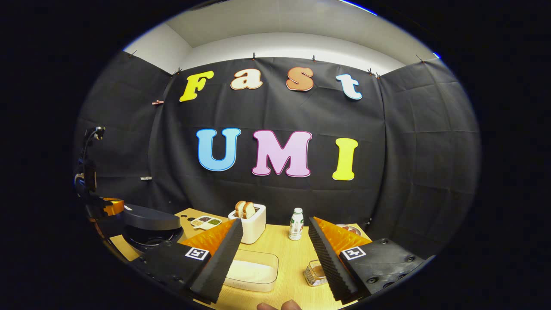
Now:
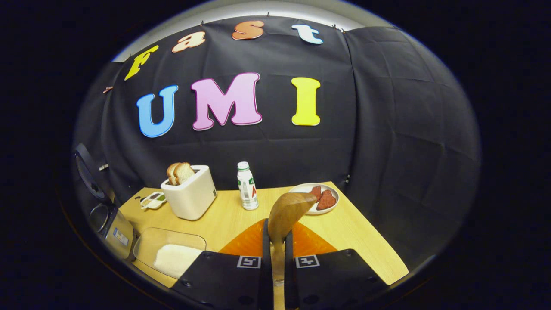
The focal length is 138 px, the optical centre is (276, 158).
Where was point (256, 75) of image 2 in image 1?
[309, 135]
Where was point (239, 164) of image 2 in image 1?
[295, 209]
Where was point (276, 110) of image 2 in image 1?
[320, 165]
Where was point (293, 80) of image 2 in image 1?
[337, 140]
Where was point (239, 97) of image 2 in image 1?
[294, 154]
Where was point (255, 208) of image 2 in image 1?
[299, 239]
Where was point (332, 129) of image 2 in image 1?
[363, 182]
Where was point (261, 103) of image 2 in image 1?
[310, 160]
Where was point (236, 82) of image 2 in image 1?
[292, 138]
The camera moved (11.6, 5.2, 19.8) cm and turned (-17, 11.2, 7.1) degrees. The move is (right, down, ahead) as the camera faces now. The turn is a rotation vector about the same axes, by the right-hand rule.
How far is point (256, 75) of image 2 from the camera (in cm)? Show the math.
Same point in image 1: (309, 135)
Lens distortion: too large to triangulate
Depth ≈ 60.7 cm
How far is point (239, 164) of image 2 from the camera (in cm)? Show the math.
Same point in image 1: (295, 209)
Lens distortion: too large to triangulate
Depth ≈ 46.5 cm
